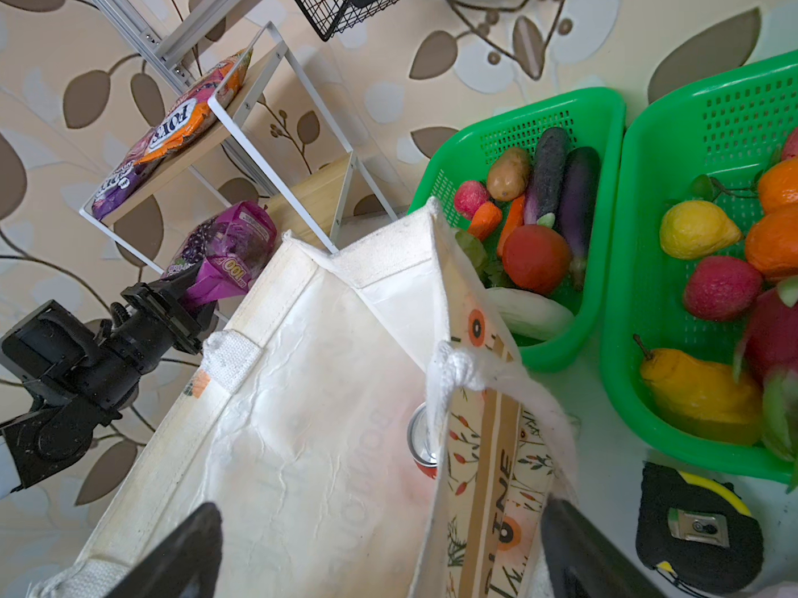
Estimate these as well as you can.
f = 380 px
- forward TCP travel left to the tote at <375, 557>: 130 mm
